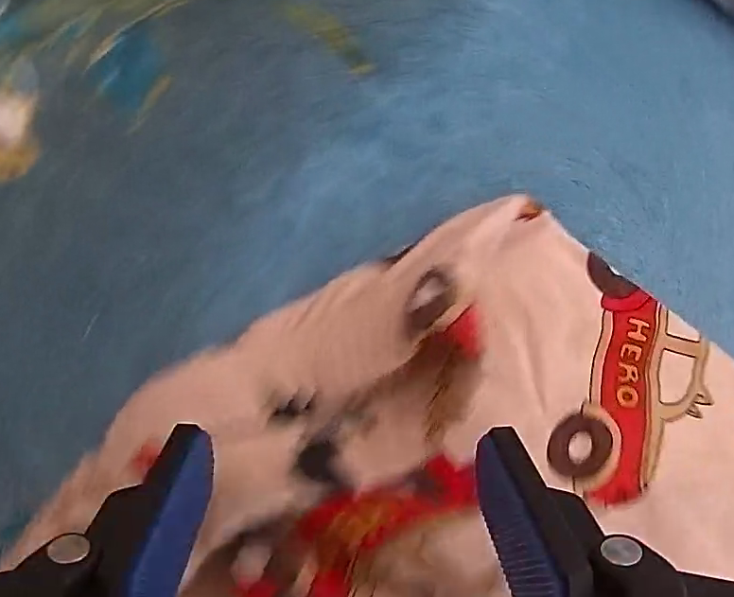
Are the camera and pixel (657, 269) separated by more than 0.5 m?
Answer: nope
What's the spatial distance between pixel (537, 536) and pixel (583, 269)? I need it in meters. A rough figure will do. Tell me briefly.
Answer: Around 0.13 m, point to point.
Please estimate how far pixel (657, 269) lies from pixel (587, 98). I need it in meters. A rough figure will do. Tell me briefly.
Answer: I get 0.08 m.
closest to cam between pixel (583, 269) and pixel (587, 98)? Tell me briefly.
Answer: The closer one is pixel (583, 269).
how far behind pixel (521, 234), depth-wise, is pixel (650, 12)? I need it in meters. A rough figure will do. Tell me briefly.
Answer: Something like 0.05 m.
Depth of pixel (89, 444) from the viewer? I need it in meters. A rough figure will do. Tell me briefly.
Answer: The camera is 0.17 m from pixel (89, 444).
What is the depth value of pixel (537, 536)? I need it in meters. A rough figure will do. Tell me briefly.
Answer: That's 0.08 m.
